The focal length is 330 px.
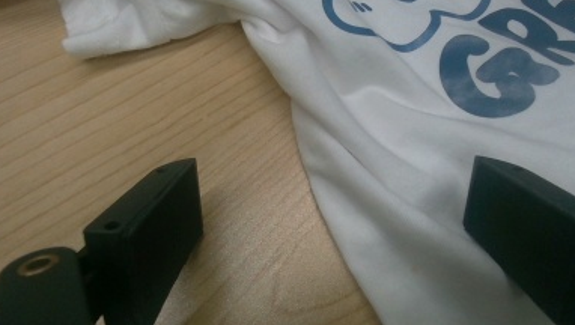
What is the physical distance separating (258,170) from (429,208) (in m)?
0.055

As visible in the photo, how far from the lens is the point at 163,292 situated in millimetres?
72

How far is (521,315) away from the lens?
7.8 cm

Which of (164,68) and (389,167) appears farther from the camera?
(164,68)

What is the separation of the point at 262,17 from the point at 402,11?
0.206 ft

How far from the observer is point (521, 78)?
11.7cm

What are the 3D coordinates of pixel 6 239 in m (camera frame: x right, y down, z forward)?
(-0.087, 0.024, 0.104)

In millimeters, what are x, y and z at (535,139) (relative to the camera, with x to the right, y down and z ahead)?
(84, -8, 107)

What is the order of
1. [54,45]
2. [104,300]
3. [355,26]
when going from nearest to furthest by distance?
1. [104,300]
2. [355,26]
3. [54,45]

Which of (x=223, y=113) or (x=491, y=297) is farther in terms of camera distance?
(x=223, y=113)

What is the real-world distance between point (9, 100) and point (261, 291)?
121 millimetres

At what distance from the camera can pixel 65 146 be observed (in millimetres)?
118

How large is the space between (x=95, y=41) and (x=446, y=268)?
5.66 inches

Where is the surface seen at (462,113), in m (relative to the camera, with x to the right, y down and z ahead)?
(0.063, -0.018, 0.114)

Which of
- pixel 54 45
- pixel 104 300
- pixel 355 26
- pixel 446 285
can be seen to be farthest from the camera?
pixel 54 45

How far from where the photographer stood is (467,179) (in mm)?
92

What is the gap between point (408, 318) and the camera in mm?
89

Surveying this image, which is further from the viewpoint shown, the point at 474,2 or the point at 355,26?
the point at 474,2

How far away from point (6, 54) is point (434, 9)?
0.184 m

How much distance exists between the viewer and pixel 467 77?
12.0 centimetres

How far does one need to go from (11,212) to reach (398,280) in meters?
0.123

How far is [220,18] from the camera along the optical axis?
0.139 m

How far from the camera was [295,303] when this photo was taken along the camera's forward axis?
9.3 cm
